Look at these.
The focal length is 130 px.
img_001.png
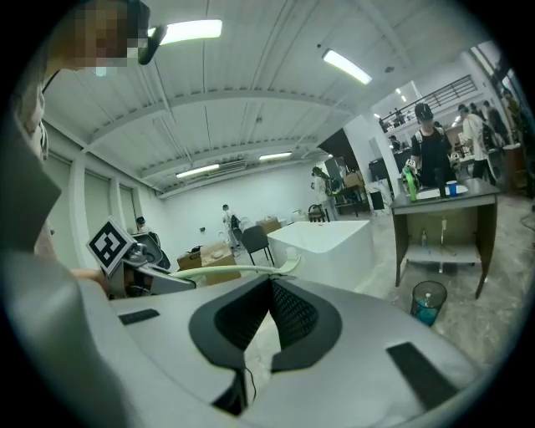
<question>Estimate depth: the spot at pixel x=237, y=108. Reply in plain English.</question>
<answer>Looking through the camera, the spot at pixel x=237, y=108 is about 1.90 meters away.</answer>
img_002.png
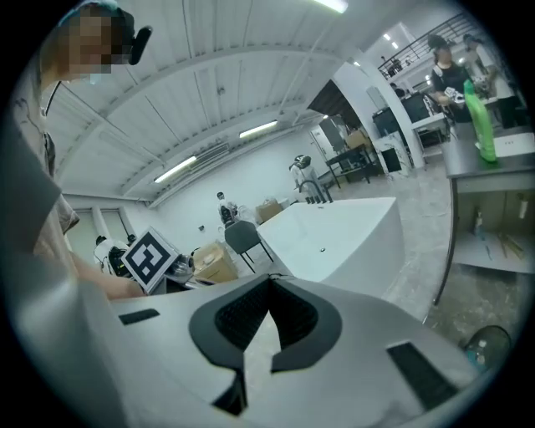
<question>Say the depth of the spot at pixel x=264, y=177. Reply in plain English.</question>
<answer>From the viewpoint of this photo, the spot at pixel x=264, y=177 is 4.23 meters away.</answer>
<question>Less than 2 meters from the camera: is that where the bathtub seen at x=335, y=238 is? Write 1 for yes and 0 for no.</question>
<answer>1</answer>
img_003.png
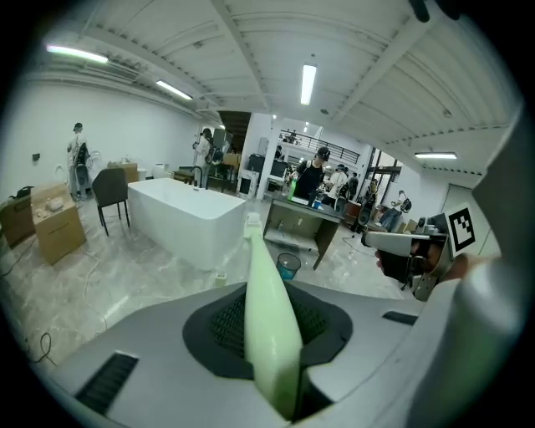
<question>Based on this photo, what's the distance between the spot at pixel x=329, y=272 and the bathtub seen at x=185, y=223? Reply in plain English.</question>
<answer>The direct distance between the spot at pixel x=329, y=272 and the bathtub seen at x=185, y=223 works out to 1.75 meters.</answer>
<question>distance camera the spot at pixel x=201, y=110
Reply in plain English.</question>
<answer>The camera's distance to the spot at pixel x=201, y=110 comes out to 3.34 meters.</answer>
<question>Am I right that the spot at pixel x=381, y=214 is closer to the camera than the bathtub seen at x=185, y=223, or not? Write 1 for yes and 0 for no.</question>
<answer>0</answer>
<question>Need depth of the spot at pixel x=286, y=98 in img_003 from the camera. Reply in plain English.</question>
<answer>The spot at pixel x=286, y=98 in img_003 is at a depth of 2.54 meters.</answer>
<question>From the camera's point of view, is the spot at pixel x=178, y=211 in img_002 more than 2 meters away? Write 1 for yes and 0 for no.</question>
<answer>1</answer>
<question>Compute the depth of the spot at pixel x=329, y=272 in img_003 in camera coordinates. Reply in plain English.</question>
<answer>The photo places the spot at pixel x=329, y=272 in img_003 at a depth of 1.49 meters.</answer>
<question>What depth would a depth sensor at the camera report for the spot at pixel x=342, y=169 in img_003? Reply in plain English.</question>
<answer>The depth at the spot at pixel x=342, y=169 in img_003 is 2.86 meters.</answer>
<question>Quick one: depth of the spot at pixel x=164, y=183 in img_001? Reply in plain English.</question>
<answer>The camera sees the spot at pixel x=164, y=183 in img_001 at a depth of 3.54 meters.</answer>
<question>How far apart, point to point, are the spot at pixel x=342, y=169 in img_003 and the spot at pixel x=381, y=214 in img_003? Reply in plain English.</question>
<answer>The distance separating the spot at pixel x=342, y=169 in img_003 and the spot at pixel x=381, y=214 in img_003 is roughly 2.96 meters.</answer>
